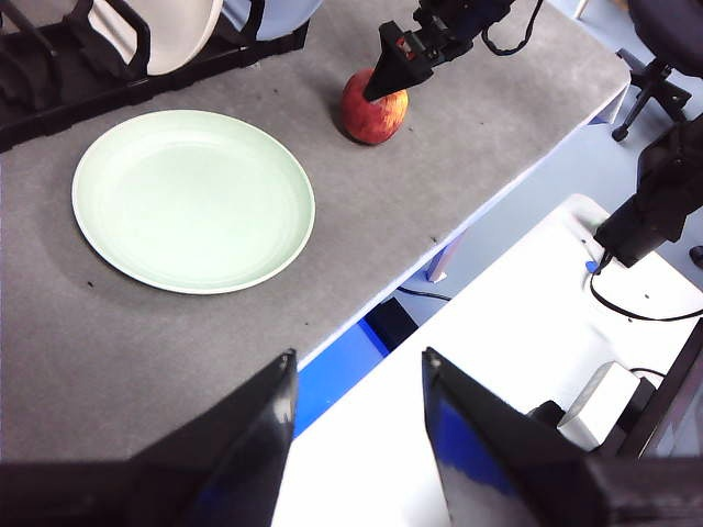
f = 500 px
(1) Checking: how far is the spot at pixel (225, 345) from my camera right now in m? Just the number.
Solution: 0.397
(2) Which is nearer to us in this shot, the spot at pixel (7, 54) or the spot at pixel (325, 85)?
Solution: spot at pixel (7, 54)
(3) Does the spot at pixel (287, 52) or the spot at pixel (500, 352) sit farther from the camera?
Solution: spot at pixel (287, 52)
(4) the depth at the spot at pixel (81, 232) in m? Just the number.
Solution: 0.411
(5) From this vantage point, how far off is the spot at pixel (107, 380) in m? Just the number.
Solution: 0.358
(6) Quick check: how far is the spot at pixel (325, 85) from the spot at pixel (225, 345) in m? Just the number.
Solution: 0.353
